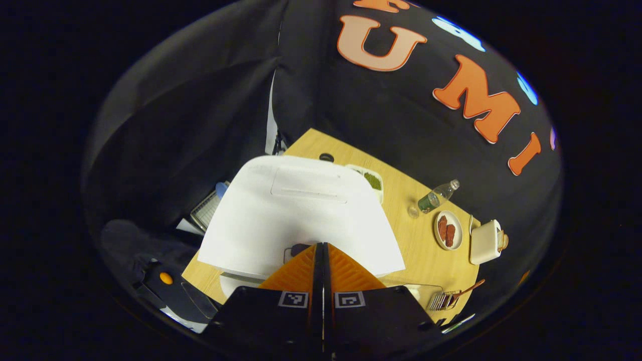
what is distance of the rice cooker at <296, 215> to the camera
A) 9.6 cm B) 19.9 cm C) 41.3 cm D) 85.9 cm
B) 19.9 cm
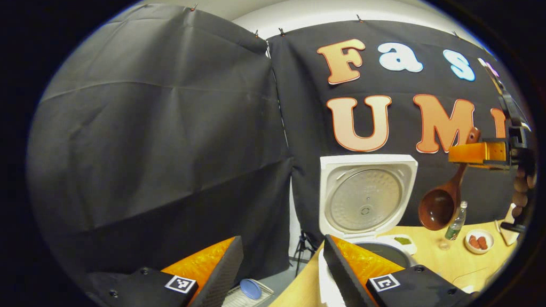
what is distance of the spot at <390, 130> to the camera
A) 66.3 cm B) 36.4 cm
A) 66.3 cm
